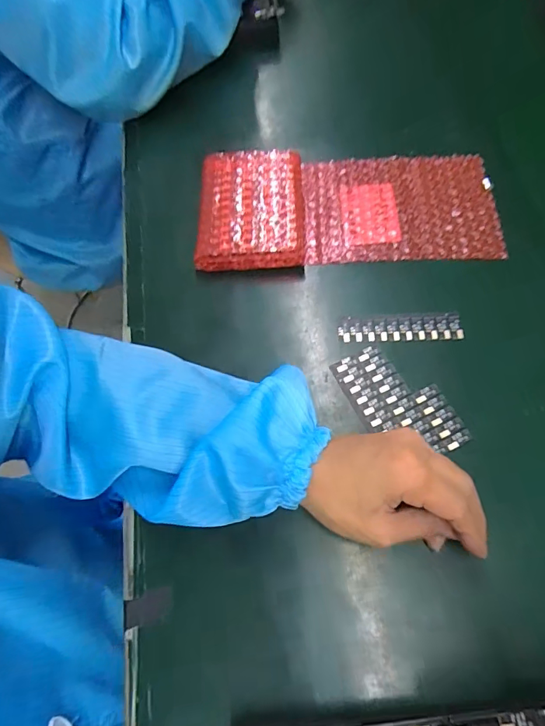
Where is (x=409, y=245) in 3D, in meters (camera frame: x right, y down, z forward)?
(0.123, -0.106, 0.391)

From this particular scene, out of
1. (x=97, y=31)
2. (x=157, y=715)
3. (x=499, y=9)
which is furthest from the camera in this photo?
(x=499, y=9)

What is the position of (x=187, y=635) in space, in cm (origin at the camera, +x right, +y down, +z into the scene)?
(-5.5, 17.8, 28.4)

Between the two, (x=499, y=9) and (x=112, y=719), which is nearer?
(x=112, y=719)

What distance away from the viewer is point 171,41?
46.3 centimetres

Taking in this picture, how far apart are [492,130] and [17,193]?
156.0 centimetres

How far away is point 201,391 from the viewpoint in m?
0.301

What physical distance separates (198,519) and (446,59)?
5.035 ft

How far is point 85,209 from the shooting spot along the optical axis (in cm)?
65.4

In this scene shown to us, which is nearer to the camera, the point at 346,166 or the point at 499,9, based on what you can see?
the point at 346,166

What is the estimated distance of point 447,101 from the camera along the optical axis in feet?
4.721

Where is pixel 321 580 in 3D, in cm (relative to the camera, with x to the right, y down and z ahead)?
(3.3, 14.7, 29.5)

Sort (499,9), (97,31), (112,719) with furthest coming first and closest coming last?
(499,9) → (97,31) → (112,719)

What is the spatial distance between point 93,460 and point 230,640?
14.9 cm

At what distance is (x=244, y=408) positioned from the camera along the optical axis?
270mm

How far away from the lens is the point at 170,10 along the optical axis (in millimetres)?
454

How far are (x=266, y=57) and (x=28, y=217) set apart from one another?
1.350 ft

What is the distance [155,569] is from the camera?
0.302 m

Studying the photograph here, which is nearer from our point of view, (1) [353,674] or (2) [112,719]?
(1) [353,674]

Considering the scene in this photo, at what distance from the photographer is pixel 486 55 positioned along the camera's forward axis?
1.313 meters

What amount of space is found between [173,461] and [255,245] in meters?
0.200

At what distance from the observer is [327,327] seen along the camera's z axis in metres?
0.368

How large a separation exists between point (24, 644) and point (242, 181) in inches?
15.55
